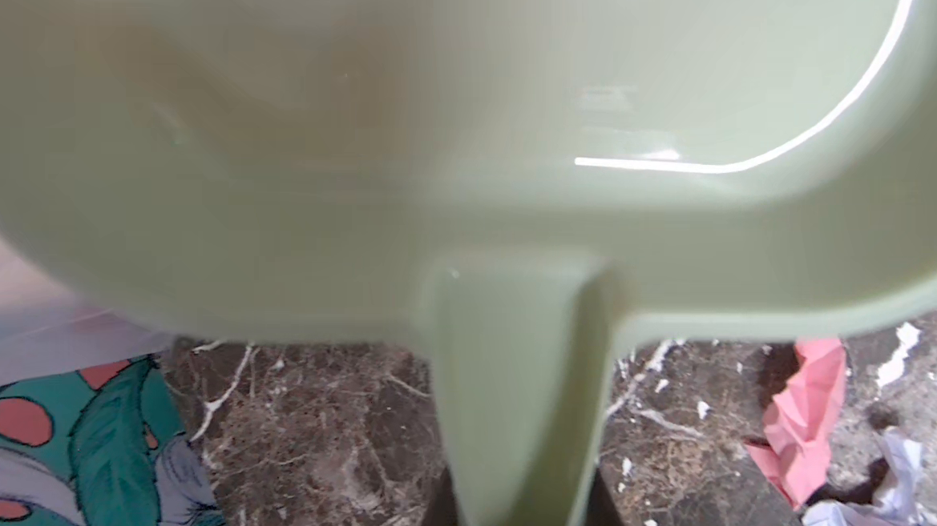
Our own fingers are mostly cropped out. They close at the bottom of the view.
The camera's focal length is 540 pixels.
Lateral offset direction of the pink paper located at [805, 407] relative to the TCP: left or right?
Confirmed: right.
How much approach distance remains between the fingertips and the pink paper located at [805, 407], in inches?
Still 5 in.
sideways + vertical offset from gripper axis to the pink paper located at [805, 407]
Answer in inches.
You'd move 5 in to the right and 4 in down.
